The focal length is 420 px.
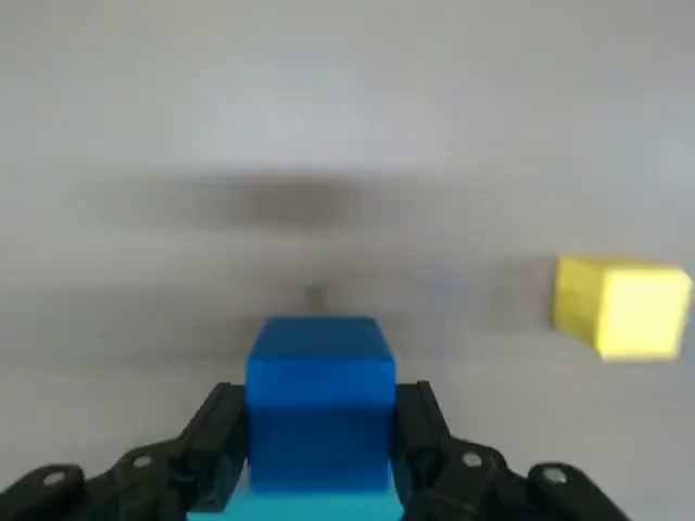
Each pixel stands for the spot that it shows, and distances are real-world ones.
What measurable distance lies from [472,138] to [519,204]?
0.051 meters

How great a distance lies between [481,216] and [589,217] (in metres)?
0.072

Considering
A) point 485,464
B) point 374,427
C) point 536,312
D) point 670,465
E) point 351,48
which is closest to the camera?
point 485,464

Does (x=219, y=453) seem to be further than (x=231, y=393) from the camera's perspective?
No

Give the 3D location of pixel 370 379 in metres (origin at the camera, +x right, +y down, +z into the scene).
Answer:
(0.006, 0.033, 0.123)

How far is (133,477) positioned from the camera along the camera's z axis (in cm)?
9.1

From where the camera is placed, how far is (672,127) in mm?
260

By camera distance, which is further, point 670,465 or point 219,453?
point 670,465

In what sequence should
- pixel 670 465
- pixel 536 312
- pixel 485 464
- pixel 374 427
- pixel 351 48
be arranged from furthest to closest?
pixel 670 465
pixel 536 312
pixel 351 48
pixel 374 427
pixel 485 464

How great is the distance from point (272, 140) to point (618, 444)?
0.326 metres

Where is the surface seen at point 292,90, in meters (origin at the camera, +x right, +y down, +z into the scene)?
(-0.032, -0.097, 0.232)

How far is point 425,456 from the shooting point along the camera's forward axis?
0.105 m

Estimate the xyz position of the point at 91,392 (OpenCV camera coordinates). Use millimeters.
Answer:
(-160, 79, 258)

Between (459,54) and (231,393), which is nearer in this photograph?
(231,393)

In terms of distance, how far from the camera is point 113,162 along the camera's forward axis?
0.230 m

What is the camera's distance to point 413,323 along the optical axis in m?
0.271

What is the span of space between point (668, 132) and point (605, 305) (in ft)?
0.403

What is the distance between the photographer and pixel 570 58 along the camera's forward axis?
0.800 feet

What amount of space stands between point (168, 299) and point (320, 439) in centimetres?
16.3

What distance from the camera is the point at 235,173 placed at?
0.238 m

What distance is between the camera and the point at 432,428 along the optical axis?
4.47 inches

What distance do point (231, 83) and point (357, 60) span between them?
70 millimetres

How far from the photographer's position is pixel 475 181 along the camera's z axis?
0.254 meters
